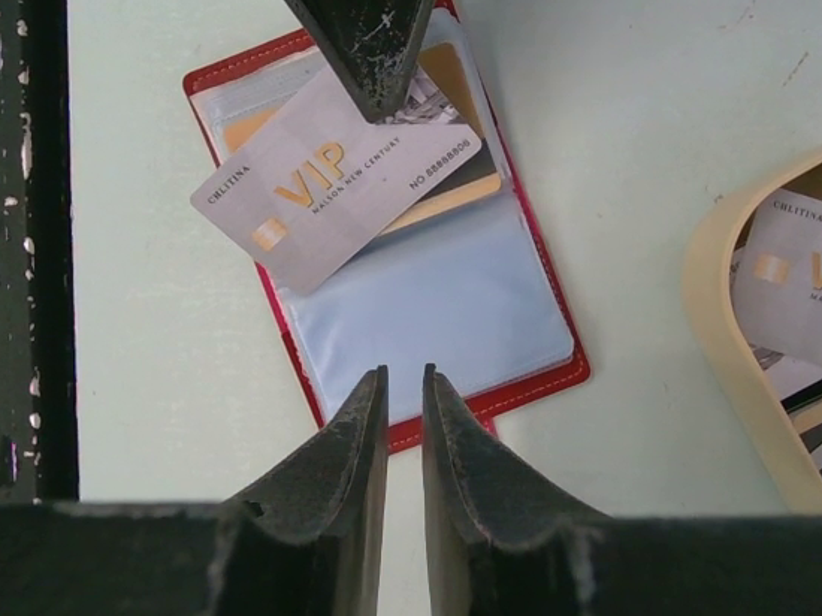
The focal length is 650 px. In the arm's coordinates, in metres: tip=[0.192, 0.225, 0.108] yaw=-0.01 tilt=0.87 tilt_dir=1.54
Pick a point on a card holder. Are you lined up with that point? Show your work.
Card holder: at (446, 296)
Where the gripper would land if lowered straight down: (401, 349)
Gap right in the image ≈ 0.017 m
Gap up in the image ≈ 0.019 m
Image right, in the arm's axes = (cos(yaw), sin(yaw)) = (cos(-0.01), sin(-0.01)) = (1.000, -0.010)
Image up, in the arm's axes = (-sin(yaw), cos(yaw)) = (0.010, 1.000)
Move = gap right × image right + gap up × image up = 0.017 × (1.000, -0.010) + 0.019 × (0.010, 1.000) = (0.017, 0.019) m
Goal = tip + move = (0.192, 0.225) + (0.017, 0.019) = (0.209, 0.244) m
Distance to move = √(0.017² + 0.019²) = 0.025 m
Lined up (within 0.02 m)? 0.025 ≥ 0.02, so no
